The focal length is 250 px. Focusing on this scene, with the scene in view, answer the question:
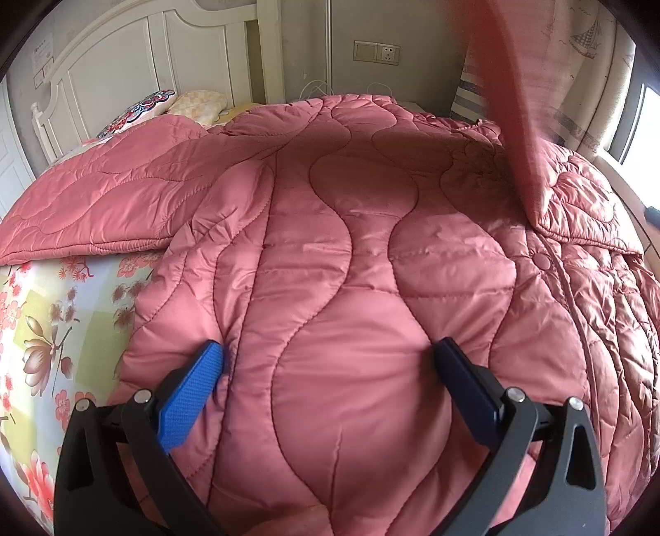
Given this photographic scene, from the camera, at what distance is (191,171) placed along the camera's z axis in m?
0.157

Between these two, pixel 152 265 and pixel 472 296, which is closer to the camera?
pixel 472 296

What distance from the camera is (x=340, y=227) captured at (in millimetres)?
138

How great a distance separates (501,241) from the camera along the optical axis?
136 millimetres

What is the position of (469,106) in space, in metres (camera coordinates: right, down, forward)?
(0.439, -0.514, 0.584)

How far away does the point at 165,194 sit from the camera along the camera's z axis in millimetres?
141

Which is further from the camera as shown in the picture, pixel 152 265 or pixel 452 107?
pixel 452 107

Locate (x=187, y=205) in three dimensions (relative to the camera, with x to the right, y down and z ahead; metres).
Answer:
(-0.090, -0.042, 0.140)

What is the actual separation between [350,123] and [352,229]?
156mm

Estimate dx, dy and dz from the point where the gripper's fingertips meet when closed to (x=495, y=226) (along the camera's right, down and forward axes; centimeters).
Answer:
(11.3, -6.5, 1.4)

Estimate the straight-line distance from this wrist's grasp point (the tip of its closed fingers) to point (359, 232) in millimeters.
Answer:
58

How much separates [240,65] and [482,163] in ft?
3.074

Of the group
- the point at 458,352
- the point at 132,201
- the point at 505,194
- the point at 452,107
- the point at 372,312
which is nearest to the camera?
the point at 458,352

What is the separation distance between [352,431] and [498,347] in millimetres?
74

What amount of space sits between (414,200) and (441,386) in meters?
0.115

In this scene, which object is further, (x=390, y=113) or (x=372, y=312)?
(x=390, y=113)

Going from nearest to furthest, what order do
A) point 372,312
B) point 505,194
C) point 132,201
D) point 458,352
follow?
point 458,352 → point 372,312 → point 132,201 → point 505,194

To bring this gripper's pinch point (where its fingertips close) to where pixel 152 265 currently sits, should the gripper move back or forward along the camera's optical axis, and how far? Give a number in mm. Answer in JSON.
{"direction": "forward", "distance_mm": 21}

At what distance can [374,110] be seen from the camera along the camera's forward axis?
0.854ft

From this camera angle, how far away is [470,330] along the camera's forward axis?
100mm

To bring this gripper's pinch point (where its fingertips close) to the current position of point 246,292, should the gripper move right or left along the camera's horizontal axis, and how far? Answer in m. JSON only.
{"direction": "left", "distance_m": 0.036}

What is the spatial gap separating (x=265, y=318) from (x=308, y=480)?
0.220ft

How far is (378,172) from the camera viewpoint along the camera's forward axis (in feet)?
0.565

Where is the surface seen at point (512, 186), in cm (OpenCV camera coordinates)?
(16.6, -7.7, 17.8)

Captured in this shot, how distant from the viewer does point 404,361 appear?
9.3 centimetres

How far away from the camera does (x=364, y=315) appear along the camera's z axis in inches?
4.16

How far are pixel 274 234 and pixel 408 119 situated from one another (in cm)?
23.6
